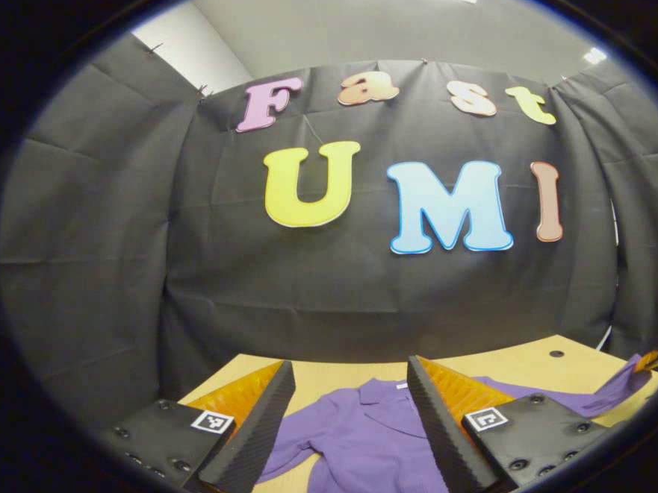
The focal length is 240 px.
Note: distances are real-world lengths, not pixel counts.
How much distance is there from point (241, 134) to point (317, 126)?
1.197ft

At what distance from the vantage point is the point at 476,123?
0.693 meters

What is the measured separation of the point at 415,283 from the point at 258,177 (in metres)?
0.724

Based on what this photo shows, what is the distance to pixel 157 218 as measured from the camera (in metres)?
0.913

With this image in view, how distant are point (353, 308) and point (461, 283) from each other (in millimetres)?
355

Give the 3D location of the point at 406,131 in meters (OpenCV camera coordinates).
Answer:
(0.281, -0.497, 0.772)

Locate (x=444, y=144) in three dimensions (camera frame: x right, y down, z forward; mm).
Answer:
(414, -434, 731)

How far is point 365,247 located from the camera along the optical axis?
745 millimetres

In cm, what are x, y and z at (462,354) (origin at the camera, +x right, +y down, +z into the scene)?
(45.0, 42.1, 64.5)

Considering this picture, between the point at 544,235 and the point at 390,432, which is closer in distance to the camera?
the point at 390,432

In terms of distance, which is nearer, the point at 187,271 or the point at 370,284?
the point at 370,284

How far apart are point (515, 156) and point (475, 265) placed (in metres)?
0.520

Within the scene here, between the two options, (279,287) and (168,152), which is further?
(168,152)

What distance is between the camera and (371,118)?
813mm

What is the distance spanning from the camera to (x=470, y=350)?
2.097 feet

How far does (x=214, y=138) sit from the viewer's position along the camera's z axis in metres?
0.984

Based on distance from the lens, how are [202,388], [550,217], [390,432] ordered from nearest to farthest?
[390,432] → [202,388] → [550,217]

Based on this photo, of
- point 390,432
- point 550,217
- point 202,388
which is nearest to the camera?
point 390,432

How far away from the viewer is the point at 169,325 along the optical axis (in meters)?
0.922

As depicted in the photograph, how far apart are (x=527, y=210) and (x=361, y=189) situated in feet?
1.971

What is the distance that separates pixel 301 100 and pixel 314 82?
0.154m

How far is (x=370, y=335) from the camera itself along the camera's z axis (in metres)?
0.712

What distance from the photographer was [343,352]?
2.386 feet
